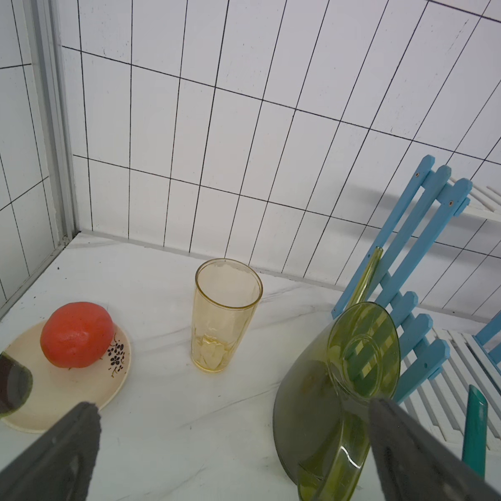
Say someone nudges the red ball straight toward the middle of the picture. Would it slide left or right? right
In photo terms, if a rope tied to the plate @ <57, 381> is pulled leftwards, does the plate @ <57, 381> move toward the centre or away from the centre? away from the centre
